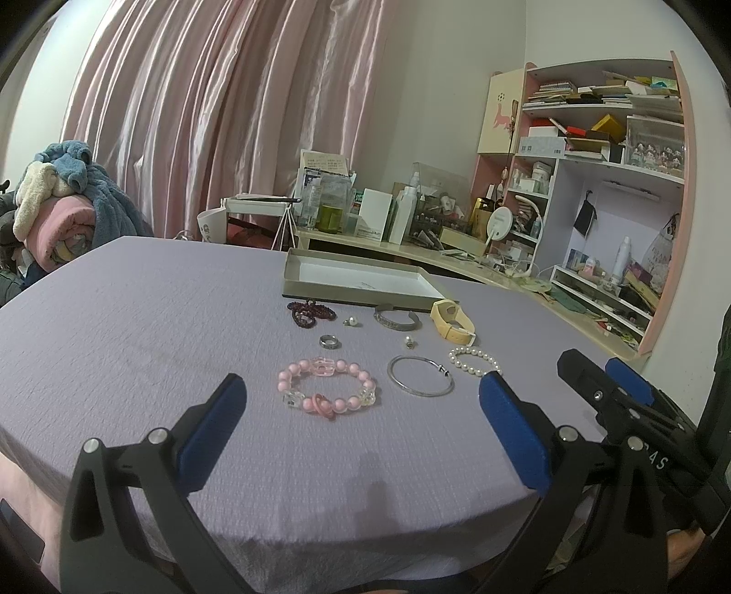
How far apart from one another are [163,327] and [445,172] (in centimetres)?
139.2

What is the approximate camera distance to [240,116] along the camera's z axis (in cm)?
96.3

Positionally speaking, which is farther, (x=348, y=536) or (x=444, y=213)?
(x=444, y=213)

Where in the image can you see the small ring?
(329, 340)

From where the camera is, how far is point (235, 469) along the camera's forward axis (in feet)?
0.476

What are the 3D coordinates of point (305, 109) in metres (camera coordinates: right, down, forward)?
(-0.272, -0.876, 1.067)

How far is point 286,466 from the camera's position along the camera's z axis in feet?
0.527

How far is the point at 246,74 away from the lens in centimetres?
86.7

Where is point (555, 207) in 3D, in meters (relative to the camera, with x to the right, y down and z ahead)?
(0.810, -0.388, 0.944)

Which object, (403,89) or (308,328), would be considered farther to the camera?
(403,89)

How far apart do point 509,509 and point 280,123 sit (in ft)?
4.426

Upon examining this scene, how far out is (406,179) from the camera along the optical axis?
4.344 feet

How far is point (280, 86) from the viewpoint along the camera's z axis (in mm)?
917

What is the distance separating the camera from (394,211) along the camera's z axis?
107.9 cm

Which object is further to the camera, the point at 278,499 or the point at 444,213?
the point at 444,213

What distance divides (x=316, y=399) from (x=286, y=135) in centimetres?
123.0

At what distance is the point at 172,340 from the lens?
0.244 meters

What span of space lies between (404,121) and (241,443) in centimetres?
145.2

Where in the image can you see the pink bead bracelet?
(326,386)
